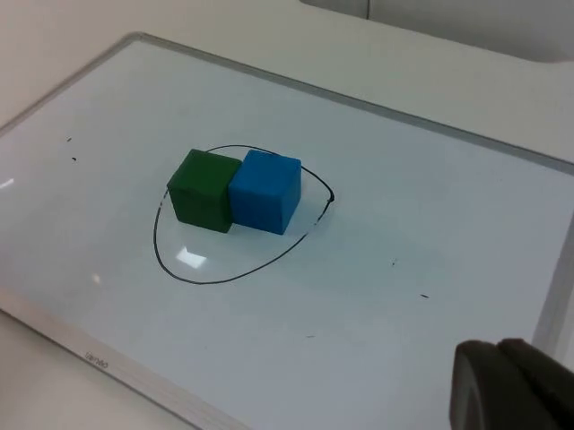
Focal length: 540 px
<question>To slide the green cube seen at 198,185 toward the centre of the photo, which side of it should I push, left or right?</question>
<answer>Left</answer>
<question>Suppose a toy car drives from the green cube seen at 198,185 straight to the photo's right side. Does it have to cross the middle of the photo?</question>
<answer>Yes</answer>
